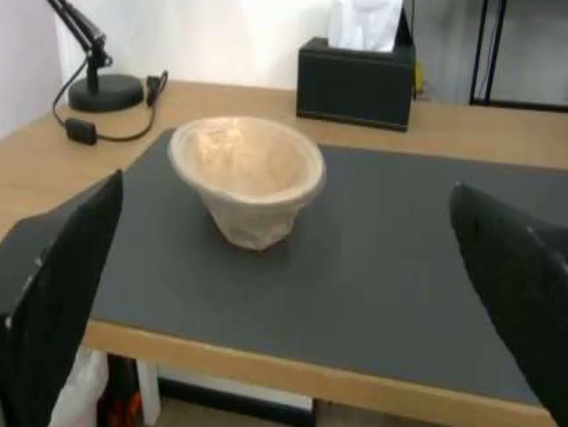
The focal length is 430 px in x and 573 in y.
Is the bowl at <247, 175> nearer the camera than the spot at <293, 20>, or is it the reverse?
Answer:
bowl at <247, 175>
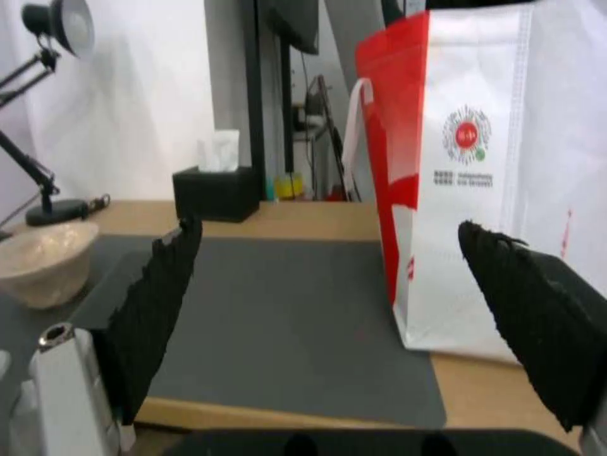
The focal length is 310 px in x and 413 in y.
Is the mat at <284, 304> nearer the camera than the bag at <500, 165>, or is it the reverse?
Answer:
bag
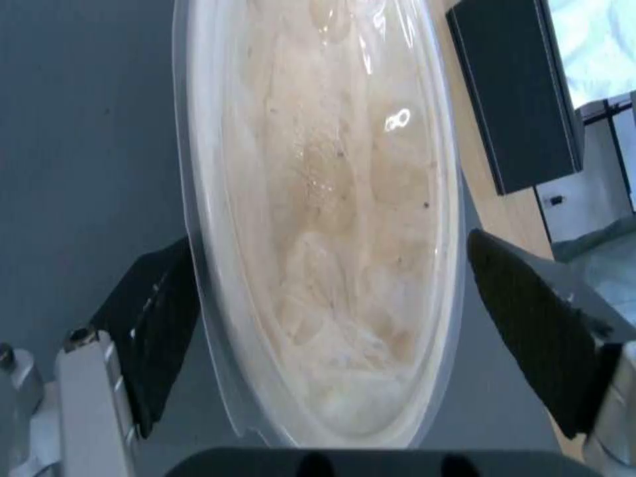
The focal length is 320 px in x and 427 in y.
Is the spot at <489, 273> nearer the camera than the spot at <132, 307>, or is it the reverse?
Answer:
spot at <132, 307>
